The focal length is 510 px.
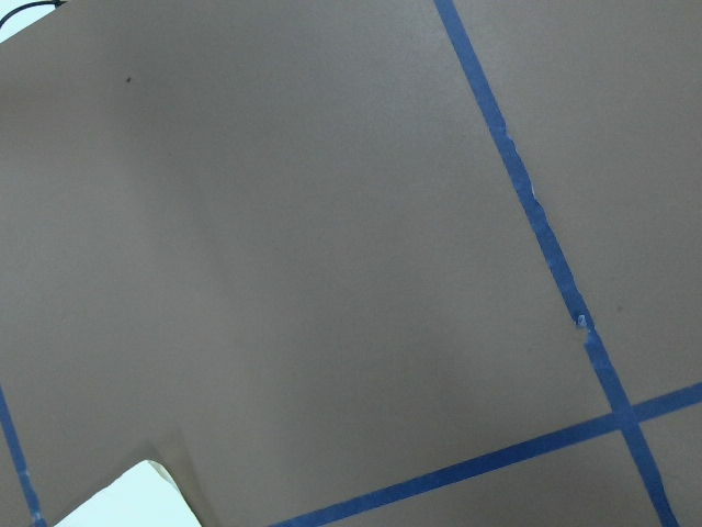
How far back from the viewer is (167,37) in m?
0.36

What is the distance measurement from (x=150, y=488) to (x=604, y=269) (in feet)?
1.06

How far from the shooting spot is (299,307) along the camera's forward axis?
32.7cm

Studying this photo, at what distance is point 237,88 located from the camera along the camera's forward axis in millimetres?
343

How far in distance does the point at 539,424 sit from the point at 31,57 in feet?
1.44

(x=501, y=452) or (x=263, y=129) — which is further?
(x=263, y=129)

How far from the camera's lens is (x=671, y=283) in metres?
0.28

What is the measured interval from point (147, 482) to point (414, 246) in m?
0.24

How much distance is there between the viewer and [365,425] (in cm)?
31.5

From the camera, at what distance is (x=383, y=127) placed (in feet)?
1.05

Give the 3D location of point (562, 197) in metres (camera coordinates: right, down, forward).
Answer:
(0.122, -0.038, 0.294)

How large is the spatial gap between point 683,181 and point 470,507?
222 mm

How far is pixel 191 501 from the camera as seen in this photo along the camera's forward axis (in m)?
0.34

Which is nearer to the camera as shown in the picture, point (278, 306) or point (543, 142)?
point (543, 142)

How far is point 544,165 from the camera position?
11.70 inches

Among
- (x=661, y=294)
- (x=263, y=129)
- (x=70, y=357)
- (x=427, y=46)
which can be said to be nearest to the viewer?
(x=661, y=294)

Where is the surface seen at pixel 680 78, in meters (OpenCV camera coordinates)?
(0.184, -0.103, 0.283)

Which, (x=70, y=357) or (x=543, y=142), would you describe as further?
(x=70, y=357)

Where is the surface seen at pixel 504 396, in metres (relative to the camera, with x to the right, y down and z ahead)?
(0.089, 0.079, 0.298)

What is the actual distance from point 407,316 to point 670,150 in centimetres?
17.5

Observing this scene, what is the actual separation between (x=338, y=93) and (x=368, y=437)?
218 millimetres

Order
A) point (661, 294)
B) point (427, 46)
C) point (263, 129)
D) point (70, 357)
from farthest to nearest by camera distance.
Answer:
1. point (70, 357)
2. point (263, 129)
3. point (427, 46)
4. point (661, 294)

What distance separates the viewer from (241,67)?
34.2 cm
